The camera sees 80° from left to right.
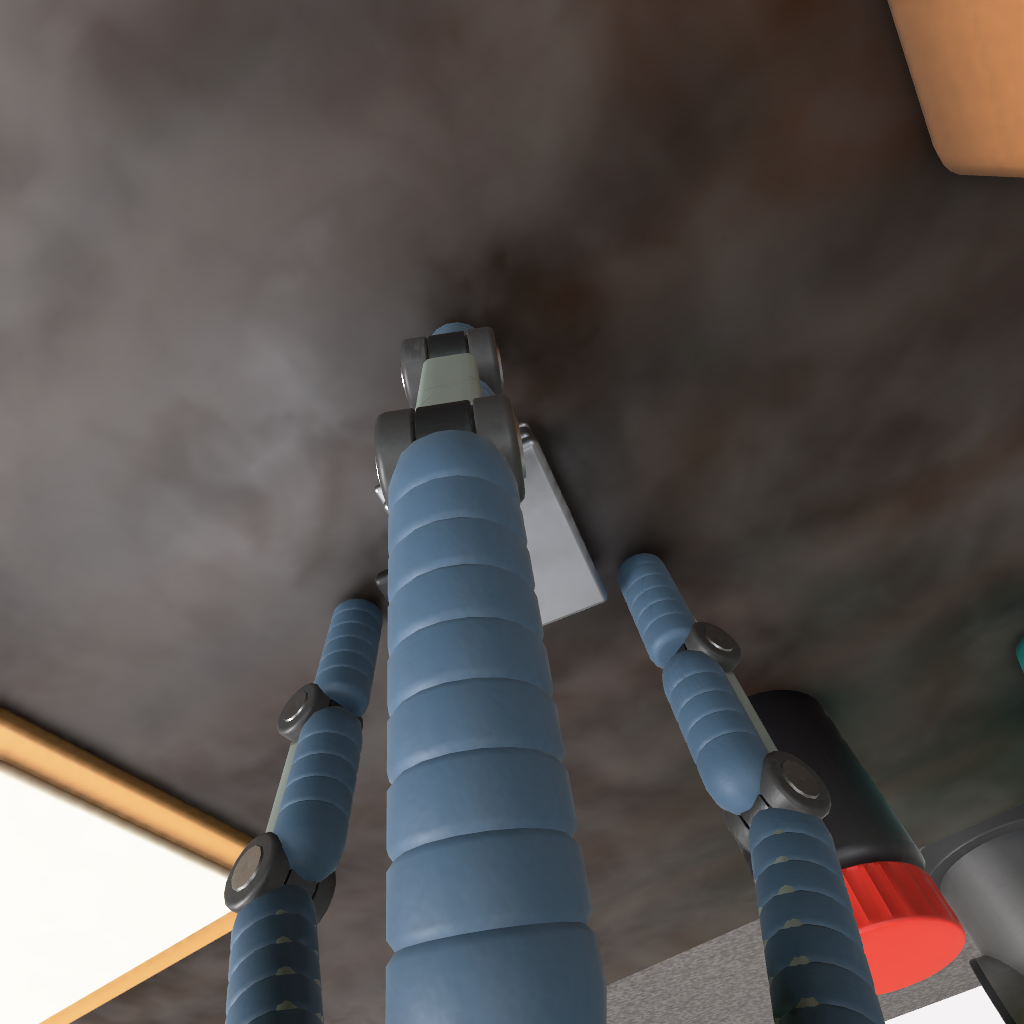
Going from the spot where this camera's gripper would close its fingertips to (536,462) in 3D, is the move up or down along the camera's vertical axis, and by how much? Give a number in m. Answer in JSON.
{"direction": "up", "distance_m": 0.021}

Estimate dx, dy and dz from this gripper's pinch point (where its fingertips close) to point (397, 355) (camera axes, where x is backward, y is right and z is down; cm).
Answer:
(2.0, -2.3, -4.9)

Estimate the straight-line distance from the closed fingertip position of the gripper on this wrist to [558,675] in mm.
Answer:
71

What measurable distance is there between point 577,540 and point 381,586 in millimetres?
57

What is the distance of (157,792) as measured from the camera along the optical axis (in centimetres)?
22.9

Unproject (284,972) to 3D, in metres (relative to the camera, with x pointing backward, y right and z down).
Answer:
(-0.106, -0.040, 0.080)

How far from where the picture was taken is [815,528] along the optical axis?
196mm

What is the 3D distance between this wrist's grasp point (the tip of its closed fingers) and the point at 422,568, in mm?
116

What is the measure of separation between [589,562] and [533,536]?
0.020 m

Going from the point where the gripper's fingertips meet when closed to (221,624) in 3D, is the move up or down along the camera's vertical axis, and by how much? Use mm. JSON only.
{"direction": "down", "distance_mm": 28}

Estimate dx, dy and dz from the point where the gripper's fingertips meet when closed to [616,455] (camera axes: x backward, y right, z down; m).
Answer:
(-0.001, 0.037, -0.025)

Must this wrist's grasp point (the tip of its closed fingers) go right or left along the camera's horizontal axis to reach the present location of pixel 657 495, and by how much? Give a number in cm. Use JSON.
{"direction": "right", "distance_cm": 5.1}

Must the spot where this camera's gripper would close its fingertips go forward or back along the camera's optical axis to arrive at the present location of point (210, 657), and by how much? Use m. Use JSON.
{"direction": "forward", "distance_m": 0.026}

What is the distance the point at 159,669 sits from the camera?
20.2cm

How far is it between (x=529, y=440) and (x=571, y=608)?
0.057 metres

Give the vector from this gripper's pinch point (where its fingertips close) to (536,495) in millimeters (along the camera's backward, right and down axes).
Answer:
(13, 13, -13)

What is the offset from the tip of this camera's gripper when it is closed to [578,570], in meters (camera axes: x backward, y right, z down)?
(-0.001, 0.026, 0.009)

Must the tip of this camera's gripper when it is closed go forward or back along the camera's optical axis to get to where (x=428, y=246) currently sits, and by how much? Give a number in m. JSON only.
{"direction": "back", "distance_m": 0.032}

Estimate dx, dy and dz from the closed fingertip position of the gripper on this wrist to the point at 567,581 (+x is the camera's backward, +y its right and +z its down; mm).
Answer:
(-3, 23, 12)

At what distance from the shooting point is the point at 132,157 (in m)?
0.130
